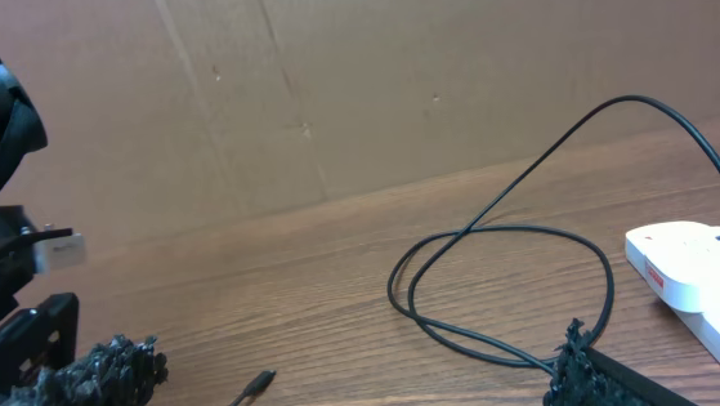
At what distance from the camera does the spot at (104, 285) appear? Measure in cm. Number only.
61.3

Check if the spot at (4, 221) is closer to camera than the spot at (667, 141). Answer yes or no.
Yes.

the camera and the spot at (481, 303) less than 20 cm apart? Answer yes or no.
No.

